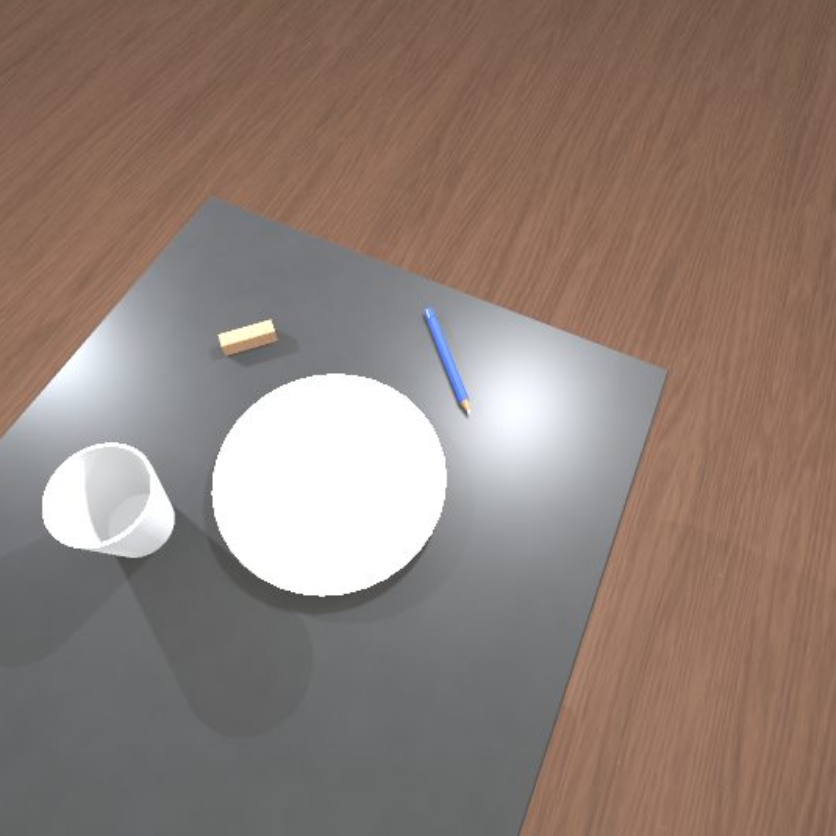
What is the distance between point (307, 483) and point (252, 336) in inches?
6.1 inches

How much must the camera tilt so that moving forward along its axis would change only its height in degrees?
26 degrees

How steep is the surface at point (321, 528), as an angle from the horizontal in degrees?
0 degrees

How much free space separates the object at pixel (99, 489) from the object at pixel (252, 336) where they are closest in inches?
5.5 inches

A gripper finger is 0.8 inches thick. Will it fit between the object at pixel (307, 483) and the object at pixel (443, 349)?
yes

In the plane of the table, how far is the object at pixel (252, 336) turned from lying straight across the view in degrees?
20 degrees

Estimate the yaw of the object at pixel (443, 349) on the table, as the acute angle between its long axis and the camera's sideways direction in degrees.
72 degrees

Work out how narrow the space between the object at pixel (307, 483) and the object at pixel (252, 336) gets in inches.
2.3 inches

